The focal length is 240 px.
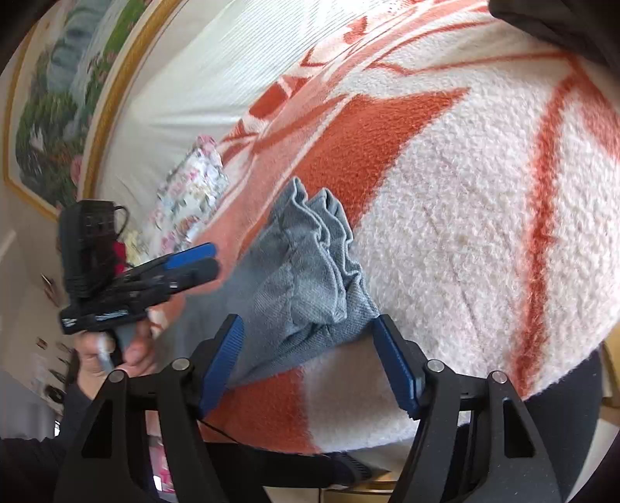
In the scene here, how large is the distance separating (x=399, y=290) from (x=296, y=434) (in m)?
0.13

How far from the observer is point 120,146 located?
55.4 centimetres

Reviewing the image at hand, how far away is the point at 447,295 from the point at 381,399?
2.60 inches

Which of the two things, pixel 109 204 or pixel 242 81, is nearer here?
pixel 109 204

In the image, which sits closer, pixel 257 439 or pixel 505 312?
pixel 505 312

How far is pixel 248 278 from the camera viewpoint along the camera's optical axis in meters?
0.23

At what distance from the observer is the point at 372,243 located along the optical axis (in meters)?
0.15

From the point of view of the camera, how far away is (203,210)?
1.916 ft

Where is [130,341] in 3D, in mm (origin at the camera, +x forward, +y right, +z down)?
(160, -161, 78)

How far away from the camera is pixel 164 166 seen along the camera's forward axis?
65.2 cm

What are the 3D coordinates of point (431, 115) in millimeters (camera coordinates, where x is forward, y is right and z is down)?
(142, 95, -107)

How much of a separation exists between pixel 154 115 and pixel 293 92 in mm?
426

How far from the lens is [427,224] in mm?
121

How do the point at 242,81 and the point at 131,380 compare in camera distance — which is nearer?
the point at 131,380

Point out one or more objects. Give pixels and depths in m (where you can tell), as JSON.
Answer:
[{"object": "framed painting", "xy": [50, 116]}, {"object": "floral pillow", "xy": [194, 194], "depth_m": 0.575}]

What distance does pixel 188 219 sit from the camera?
59.2cm

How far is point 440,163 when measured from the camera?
0.13 m

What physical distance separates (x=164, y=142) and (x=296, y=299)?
739 millimetres
